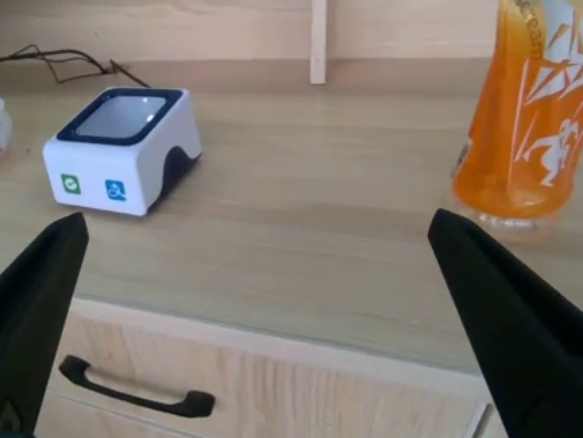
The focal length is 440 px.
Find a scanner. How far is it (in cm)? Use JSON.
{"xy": [124, 149], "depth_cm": 33.5}
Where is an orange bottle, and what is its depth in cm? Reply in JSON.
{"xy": [547, 115], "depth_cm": 23.9}
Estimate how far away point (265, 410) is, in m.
0.305
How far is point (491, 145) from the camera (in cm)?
26.8
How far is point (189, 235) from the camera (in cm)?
33.9
